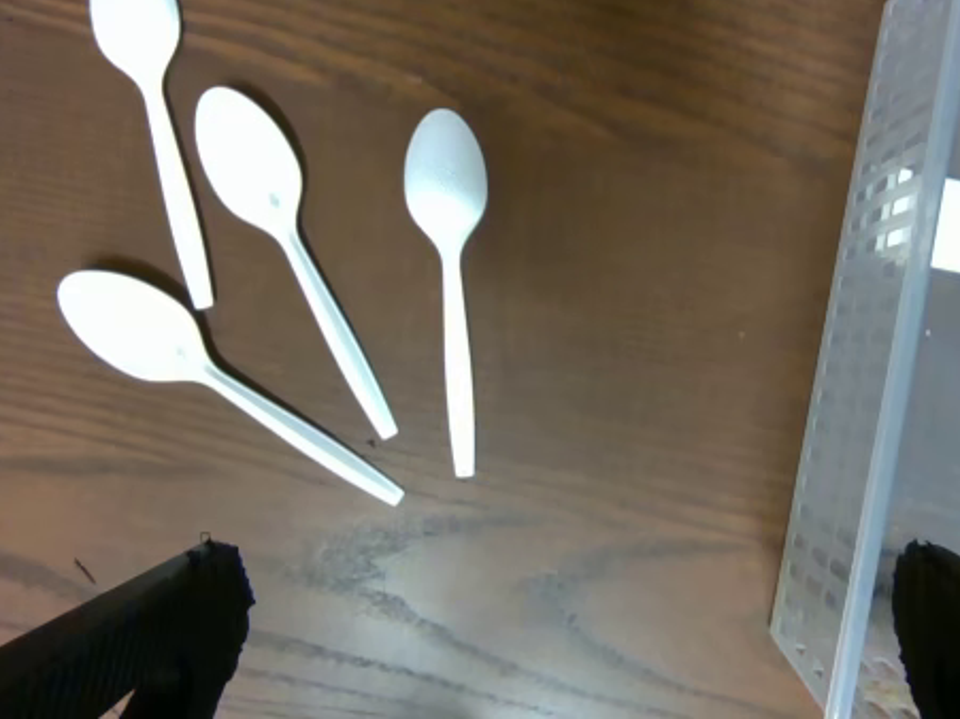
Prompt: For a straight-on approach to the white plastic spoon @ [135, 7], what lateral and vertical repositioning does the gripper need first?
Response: 191mm left; 70mm up

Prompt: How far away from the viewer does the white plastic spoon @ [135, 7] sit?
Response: Around 306mm

